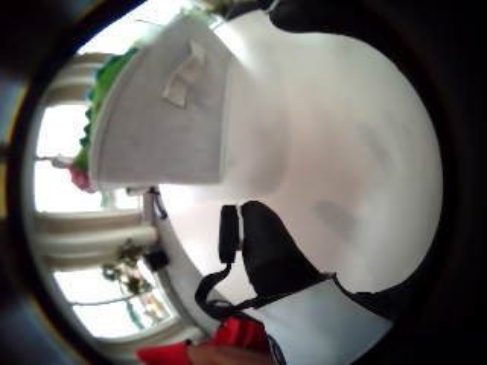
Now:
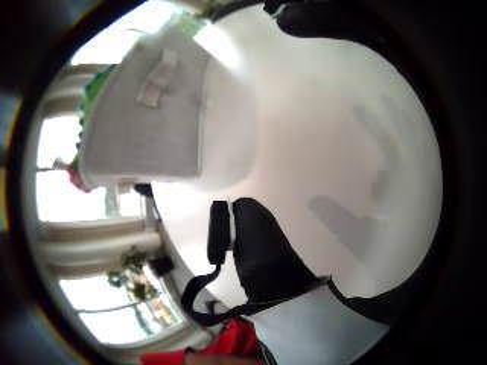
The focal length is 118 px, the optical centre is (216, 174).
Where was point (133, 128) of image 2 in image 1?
[158, 128]
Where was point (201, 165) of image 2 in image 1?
[223, 171]
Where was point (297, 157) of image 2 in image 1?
[322, 177]
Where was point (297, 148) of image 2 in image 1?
[323, 168]
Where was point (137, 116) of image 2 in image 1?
[163, 114]
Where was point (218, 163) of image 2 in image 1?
[242, 172]
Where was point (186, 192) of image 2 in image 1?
[203, 196]
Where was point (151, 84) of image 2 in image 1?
[178, 79]
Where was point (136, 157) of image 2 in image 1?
[160, 162]
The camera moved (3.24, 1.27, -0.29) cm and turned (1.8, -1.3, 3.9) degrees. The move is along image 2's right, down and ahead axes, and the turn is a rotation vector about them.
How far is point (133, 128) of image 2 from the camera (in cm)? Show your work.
Match in image 1: (158, 128)
Lens distortion: too large to triangulate
Depth by eye ≈ 9.9 cm
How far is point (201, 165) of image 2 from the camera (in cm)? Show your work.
Match in image 1: (223, 171)
Lens distortion: small
Without the rotation = (223, 171) rotated by (-1.8, 1.3, -3.9) degrees = (226, 174)
Shift in x = 226 - 201 = 25 px
Pixels from centre = 226 - 216 = 10 px
Depth = (focal length * move right - pixels from centre * move ahead) / shift = (118 * 3.24 - 10 * (-0.29)) / 25 = (382.32 - (-2.9)) / 25 = 385.22 / 25 = 15.4 cm
